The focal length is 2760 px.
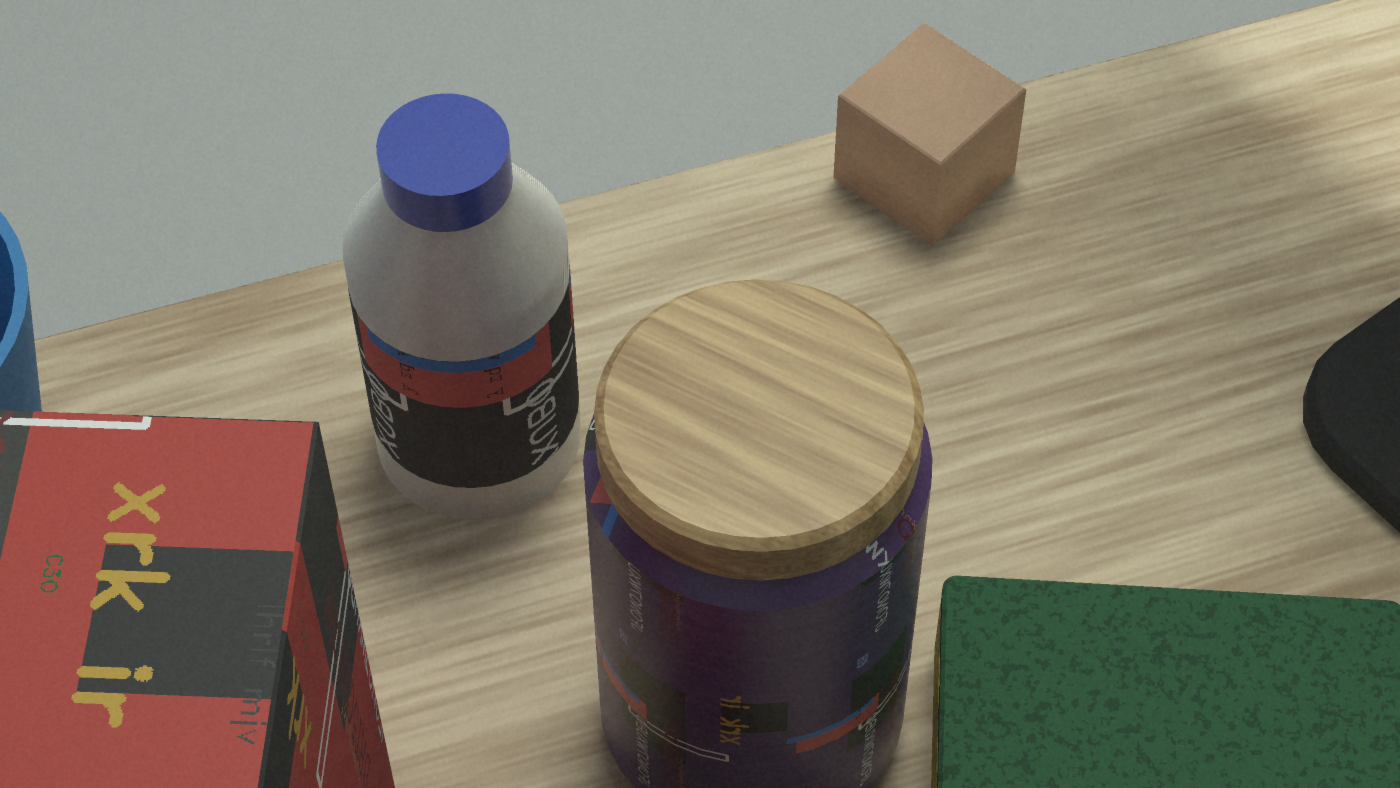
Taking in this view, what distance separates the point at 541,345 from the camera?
65.4cm

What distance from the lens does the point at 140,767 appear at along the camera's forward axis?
0.475m

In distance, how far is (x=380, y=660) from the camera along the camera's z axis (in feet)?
2.221

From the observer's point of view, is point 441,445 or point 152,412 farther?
point 152,412

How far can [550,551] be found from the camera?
69.5 centimetres

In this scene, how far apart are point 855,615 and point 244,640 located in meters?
0.139

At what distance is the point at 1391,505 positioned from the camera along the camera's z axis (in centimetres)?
69.2

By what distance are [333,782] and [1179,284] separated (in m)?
0.299

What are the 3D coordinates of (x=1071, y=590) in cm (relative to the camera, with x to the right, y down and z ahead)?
(8.8, 4.6, 65.1)

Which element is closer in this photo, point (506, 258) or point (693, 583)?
point (693, 583)

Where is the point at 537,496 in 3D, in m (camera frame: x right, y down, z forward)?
(-0.041, 0.026, 0.701)

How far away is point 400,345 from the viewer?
2.110 feet

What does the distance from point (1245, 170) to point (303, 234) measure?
0.961 metres

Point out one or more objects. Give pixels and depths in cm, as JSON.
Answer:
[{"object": "bottle", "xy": [463, 314], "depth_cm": 63.2}]

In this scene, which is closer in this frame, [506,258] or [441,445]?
[506,258]

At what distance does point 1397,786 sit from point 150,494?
0.291m

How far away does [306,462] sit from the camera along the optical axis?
51.1cm

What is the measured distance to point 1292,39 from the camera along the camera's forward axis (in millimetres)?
792
